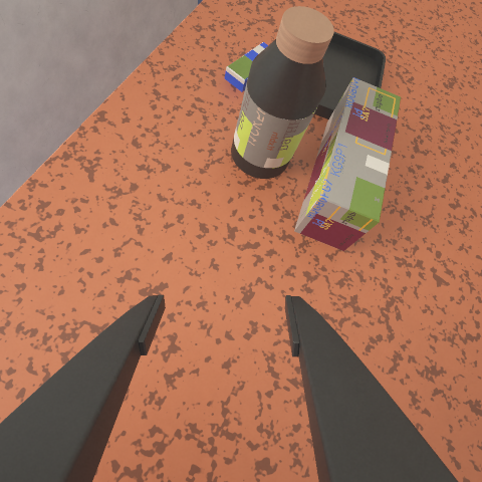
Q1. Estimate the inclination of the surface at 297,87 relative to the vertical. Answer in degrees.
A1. 29°.

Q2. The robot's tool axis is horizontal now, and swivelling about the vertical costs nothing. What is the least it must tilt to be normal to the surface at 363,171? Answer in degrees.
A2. 90°.

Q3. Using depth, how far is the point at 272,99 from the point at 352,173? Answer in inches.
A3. 3in.

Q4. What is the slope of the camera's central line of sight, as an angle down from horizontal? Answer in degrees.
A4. 64°.

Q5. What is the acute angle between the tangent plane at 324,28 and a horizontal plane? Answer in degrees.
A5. 0°.

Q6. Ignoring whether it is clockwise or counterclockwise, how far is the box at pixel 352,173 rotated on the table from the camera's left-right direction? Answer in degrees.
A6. 71°.

